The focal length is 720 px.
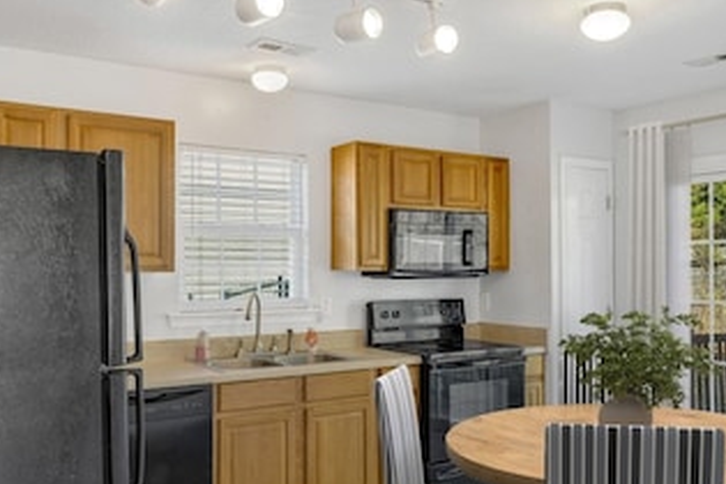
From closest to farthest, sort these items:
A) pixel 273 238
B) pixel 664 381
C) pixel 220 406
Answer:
pixel 664 381 < pixel 220 406 < pixel 273 238

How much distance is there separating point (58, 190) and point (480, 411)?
3120mm

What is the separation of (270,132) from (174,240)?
1.01 m

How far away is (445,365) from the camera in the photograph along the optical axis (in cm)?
407

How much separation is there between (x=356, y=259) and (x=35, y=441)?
2.75 m

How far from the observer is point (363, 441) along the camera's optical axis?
387cm

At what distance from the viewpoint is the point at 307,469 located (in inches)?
145

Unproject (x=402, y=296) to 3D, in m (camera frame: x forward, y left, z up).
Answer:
(4.73, -0.26, -0.36)

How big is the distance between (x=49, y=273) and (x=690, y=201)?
3.96 m

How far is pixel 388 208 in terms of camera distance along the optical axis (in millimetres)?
4341

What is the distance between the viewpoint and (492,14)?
3.06 meters

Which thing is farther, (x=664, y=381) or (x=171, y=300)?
(x=171, y=300)

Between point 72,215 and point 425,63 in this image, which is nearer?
point 72,215

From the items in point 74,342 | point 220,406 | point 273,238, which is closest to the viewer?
point 74,342

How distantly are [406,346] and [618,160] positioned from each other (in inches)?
76.1

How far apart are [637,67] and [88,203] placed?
10.3 ft

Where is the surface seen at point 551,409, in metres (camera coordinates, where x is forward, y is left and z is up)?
(3.05, -0.81, -0.72)

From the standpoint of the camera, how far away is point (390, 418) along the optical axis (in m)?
2.55

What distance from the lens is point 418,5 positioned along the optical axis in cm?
297

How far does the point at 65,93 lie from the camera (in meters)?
3.66

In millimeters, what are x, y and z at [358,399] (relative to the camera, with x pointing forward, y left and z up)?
(3860, 25, -853)

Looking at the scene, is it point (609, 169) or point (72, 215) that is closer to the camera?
point (72, 215)

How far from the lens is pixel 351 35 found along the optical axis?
8.30 ft
